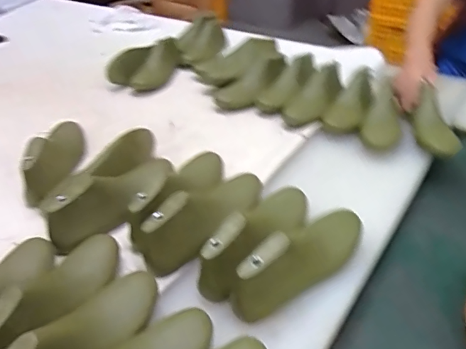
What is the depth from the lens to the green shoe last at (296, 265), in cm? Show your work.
Edge pixels: (231, 301), (359, 218)
Real size parallel to the image plane: about 21.8 cm
Apparent size = sqrt((359 - 231)^2 + (301 - 218)^2) = 153 px
Focal length: about 450 px
Depth = focal length * real size / apparent size = 450 * 21.8 / 153 = 64.1 cm
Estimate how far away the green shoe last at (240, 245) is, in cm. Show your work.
Edge pixels: (199, 290), (301, 191)
Real size parallel to the image plane: about 21.4 cm
Apparent size = sqrt((301 - 199)^2 + (290 - 191)^2) = 142 px
Depth = focal length * real size / apparent size = 450 * 21.4 / 142 = 67.8 cm
